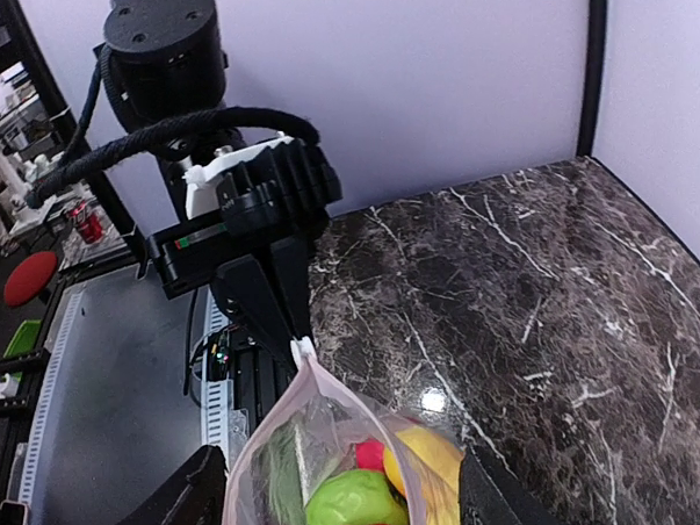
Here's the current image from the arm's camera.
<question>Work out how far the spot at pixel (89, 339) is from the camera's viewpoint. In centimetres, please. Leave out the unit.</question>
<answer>64</answer>
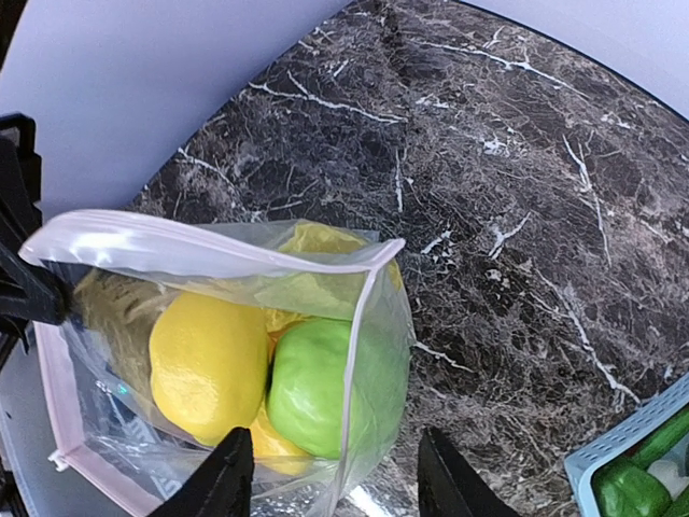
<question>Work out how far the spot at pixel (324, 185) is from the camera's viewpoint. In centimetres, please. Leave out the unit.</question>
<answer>44</answer>
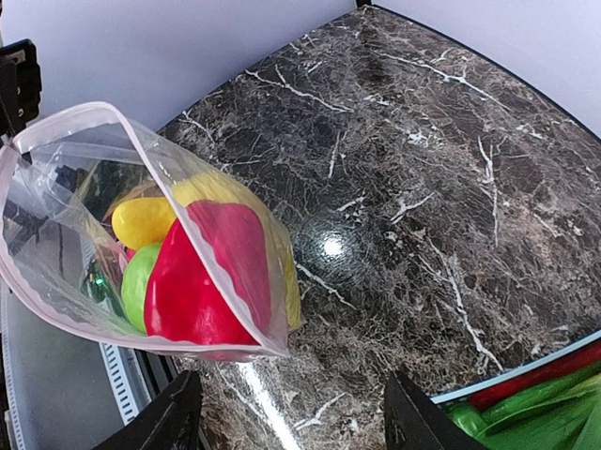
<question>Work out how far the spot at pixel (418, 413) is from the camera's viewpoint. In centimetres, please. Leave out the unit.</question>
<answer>7</answer>
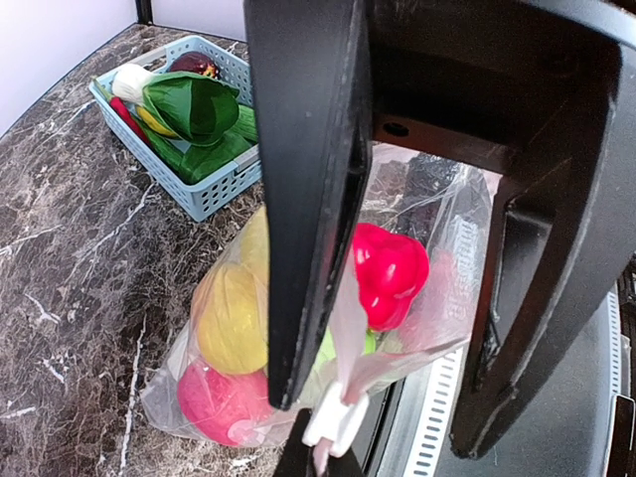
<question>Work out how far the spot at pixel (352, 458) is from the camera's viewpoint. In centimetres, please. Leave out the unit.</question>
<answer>6</answer>
